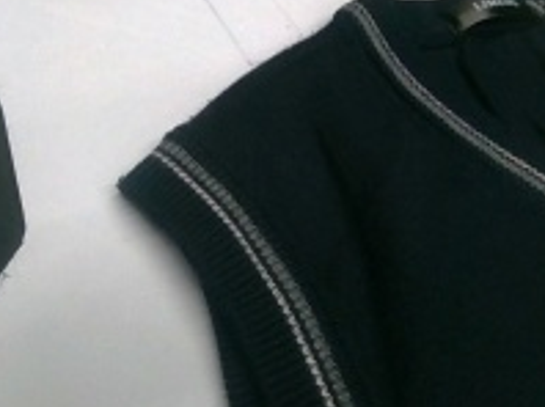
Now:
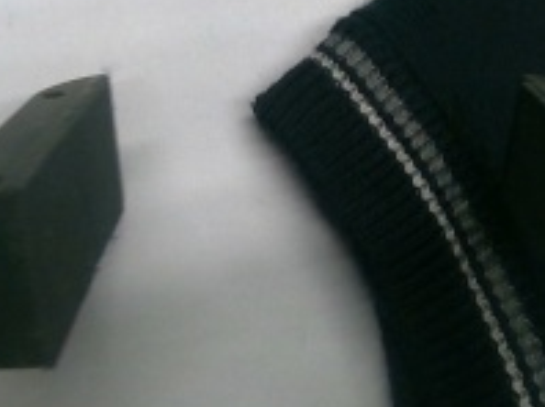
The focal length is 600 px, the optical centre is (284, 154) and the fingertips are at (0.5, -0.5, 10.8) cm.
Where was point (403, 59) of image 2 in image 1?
[215, 159]
